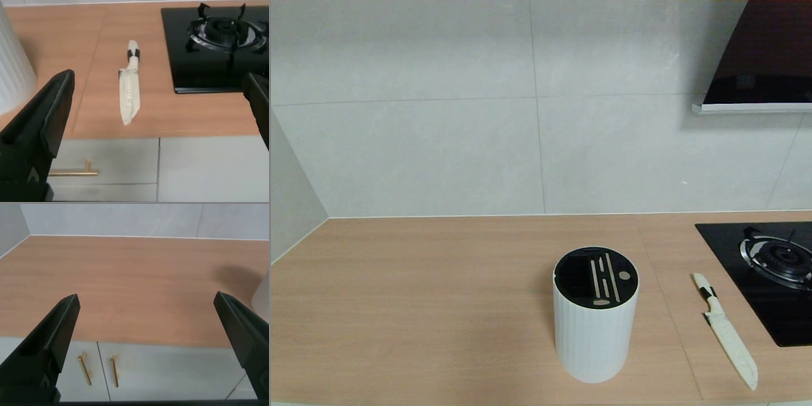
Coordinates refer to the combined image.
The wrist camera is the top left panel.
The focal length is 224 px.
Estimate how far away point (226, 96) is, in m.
0.445
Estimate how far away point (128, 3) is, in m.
0.812
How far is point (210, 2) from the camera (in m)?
0.794
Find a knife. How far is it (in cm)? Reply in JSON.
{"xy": [130, 83], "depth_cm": 45.8}
